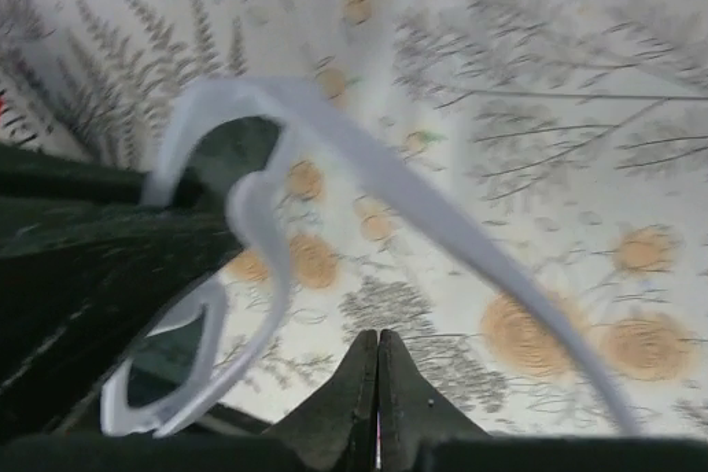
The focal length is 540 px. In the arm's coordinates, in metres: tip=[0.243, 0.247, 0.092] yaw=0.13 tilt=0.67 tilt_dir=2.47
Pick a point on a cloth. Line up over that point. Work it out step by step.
Cloth: pixel (607, 98)
Where the gripper would land: (475, 254)
Gap right in the picture: about 0.040 m
Gap up in the picture: about 0.061 m
Picture right, in the arm's axes = (cos(yaw), sin(yaw)) = (cos(0.13), sin(0.13)) = (0.992, 0.130)
Picture up, in the arm's axes = (-sin(yaw), cos(yaw)) = (-0.130, 0.992)
Move = gap right * picture right + gap up * picture up = 0.040 * (0.992, 0.130) + 0.061 * (-0.130, 0.992) = (0.032, 0.066) m
Goal = tip + move = (0.243, 0.247) + (0.032, 0.066) = (0.275, 0.313) m
Distance to move = sqrt(0.032^2 + 0.066^2) = 0.073 m
Lined up before moving (within 0.02 m)? 0.073 >= 0.02, so no
